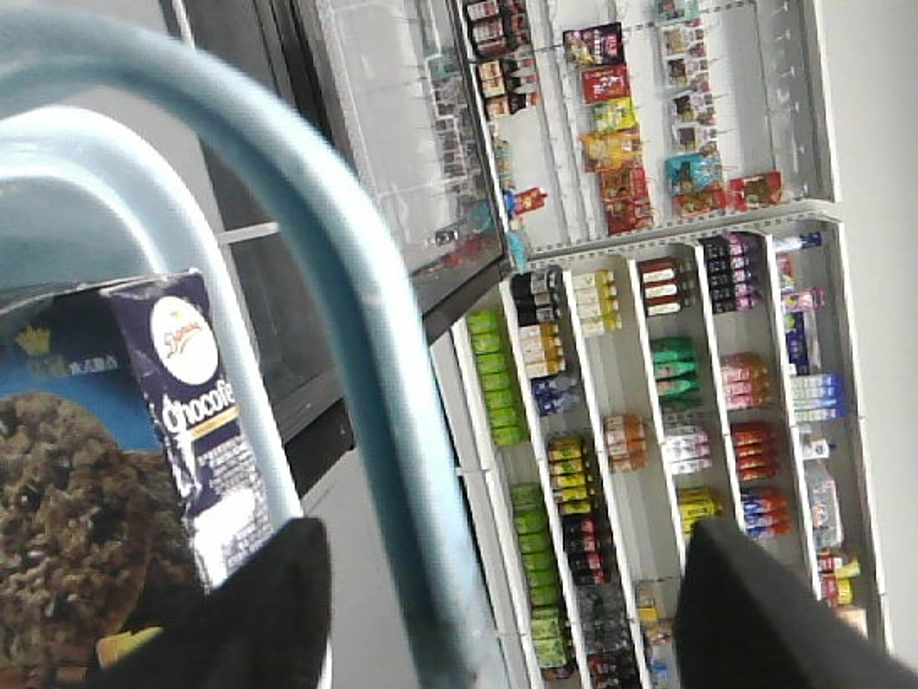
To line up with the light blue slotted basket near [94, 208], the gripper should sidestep left.
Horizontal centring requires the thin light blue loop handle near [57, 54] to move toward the right.
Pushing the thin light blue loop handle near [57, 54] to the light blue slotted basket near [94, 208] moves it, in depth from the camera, farther
